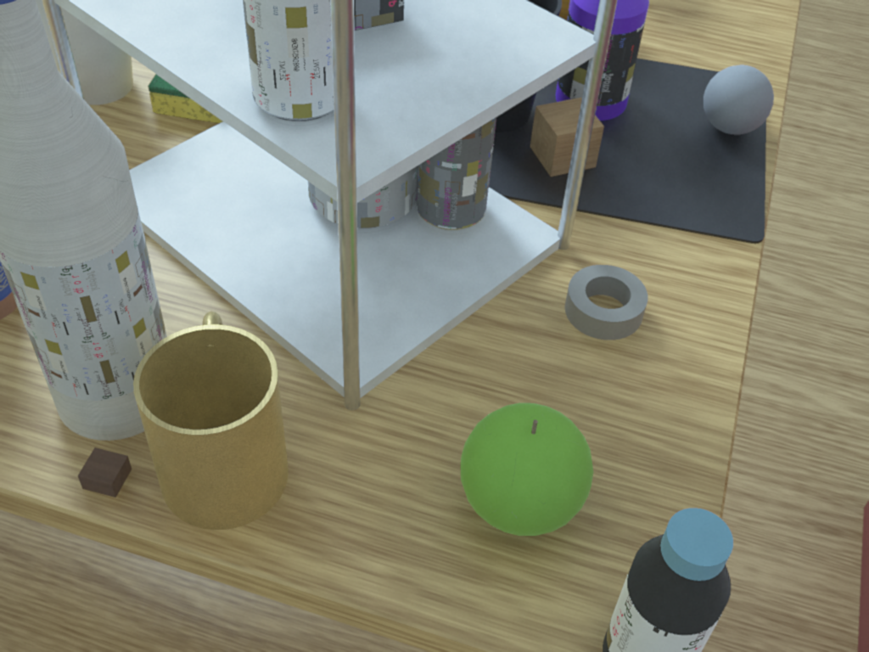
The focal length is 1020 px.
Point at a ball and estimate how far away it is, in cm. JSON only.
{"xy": [738, 99], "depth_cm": 82.5}
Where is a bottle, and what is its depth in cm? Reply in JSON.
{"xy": [674, 587], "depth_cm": 46.6}
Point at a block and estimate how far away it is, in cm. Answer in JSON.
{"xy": [561, 136], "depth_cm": 79.0}
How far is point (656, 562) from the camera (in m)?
0.473
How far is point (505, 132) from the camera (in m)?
0.854
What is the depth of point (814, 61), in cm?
248.9
